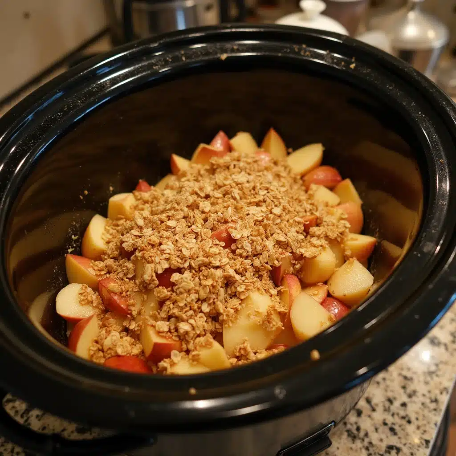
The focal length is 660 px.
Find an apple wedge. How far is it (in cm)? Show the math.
Location: (252, 324)
Opposite edges: (226, 354), (271, 302)
Apparent span = √((271 - 226)² + (354 - 302)²) = 69 px
Real span ≈ 4.3 cm
Distance = focal length · real span / apparent span = 660 · 4.3 / 69 = 41.1 cm
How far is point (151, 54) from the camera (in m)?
0.495
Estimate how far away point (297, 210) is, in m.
0.478
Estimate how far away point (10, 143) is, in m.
0.430
